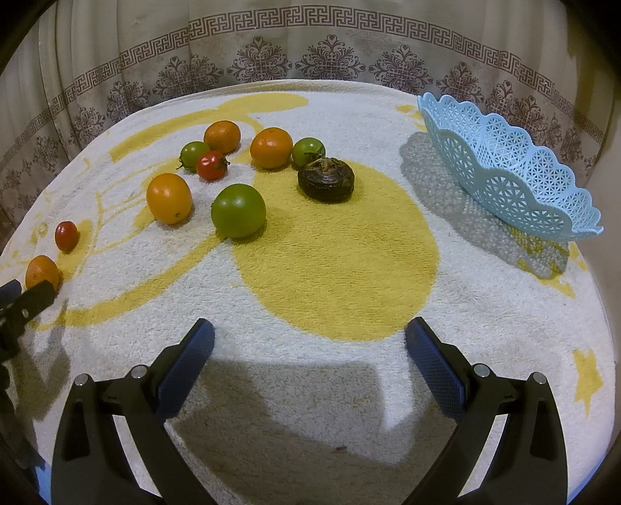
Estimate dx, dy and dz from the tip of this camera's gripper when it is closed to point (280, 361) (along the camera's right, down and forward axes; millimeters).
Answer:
(-14, 13, -27)

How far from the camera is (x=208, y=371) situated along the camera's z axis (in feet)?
0.322

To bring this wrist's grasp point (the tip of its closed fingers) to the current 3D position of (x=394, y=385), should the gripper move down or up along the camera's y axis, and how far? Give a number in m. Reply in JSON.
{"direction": "down", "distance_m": 0.023}

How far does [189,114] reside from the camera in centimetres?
28.8

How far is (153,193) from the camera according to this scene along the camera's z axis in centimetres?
14.0

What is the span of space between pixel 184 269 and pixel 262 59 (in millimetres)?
496

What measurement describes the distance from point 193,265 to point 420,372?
0.449 ft

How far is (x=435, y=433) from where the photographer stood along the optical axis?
0.074 m

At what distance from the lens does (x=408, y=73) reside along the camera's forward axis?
0.376 m

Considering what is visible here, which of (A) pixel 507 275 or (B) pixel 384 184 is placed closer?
(A) pixel 507 275

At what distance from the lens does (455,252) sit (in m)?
0.132

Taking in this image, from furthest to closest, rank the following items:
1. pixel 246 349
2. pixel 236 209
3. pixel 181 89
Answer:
pixel 181 89, pixel 236 209, pixel 246 349

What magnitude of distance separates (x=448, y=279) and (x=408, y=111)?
0.261m

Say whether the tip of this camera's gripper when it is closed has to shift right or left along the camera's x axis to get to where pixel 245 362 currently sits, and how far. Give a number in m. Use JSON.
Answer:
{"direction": "left", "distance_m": 0.030}

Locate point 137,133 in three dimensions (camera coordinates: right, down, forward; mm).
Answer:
(-266, -190, 267)

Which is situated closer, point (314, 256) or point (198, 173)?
point (314, 256)

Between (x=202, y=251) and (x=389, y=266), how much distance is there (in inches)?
4.52

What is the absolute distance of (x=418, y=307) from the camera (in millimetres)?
113

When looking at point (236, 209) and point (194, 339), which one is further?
point (236, 209)

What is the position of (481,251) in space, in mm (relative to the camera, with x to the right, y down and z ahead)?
(116, -2, 130)

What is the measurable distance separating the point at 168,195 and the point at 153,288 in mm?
63

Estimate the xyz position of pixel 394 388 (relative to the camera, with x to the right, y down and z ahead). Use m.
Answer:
(0.039, 0.060, 0.091)

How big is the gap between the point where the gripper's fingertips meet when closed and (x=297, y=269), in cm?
2.9

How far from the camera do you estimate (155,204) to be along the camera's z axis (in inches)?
5.52

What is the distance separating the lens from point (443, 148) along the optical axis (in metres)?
0.139

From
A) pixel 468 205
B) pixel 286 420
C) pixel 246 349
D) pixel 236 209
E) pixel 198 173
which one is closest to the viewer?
pixel 286 420

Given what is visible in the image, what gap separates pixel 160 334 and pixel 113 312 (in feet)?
0.148
